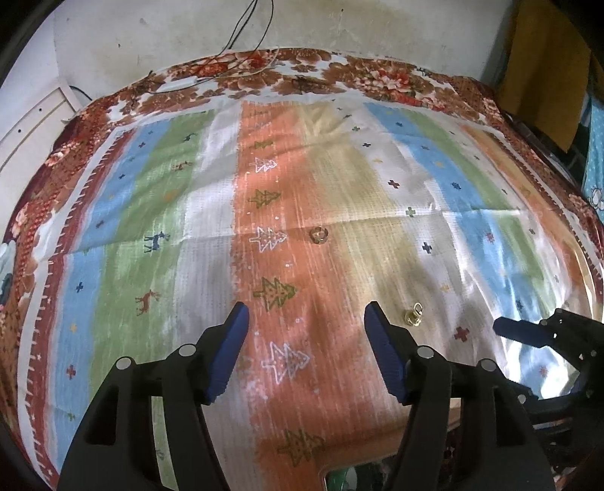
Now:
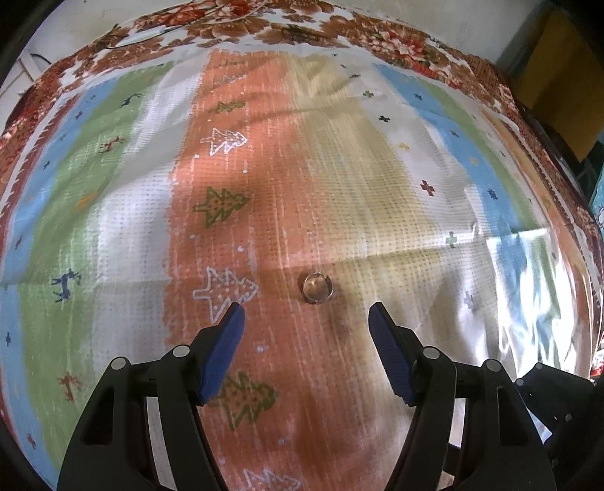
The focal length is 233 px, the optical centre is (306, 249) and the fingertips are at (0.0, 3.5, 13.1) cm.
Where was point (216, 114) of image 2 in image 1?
[255, 149]
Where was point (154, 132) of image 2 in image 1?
[213, 159]
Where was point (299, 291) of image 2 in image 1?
[310, 237]
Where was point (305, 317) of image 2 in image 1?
[313, 250]
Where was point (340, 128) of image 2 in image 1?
[334, 154]
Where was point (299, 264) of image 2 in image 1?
[309, 225]
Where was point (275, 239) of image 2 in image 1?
[295, 212]
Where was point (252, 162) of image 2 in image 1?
[280, 176]
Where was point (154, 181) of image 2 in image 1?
[223, 185]
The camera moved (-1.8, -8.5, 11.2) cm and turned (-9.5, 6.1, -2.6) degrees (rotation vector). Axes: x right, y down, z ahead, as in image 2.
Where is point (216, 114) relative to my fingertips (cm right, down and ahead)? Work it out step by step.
Match in image 1: (255, 149)
Lens distortion: too large to triangulate
Estimated depth ≈ 20.1 cm
Right of the camera ≈ -9.4 cm
Down from the camera ≈ -14.2 cm
Offset = (right, down, depth) - fingertips = (-9.4, -14.2, 20.1) - (0.0, 3.5, 13.1) = (-9.4, -17.7, 7.0) cm
Between the fingers? no
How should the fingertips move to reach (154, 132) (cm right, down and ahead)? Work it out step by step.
Match in image 1: (213, 159)
Lens distortion: too large to triangulate
Estimated depth ≈ 18.1 cm
Right of the camera ≈ -15.8 cm
Down from the camera ≈ -12.2 cm
Offset = (right, down, depth) - fingertips = (-15.8, -12.2, 18.1) - (0.0, 3.5, 13.1) = (-15.8, -15.7, 5.0) cm
Between the fingers? no
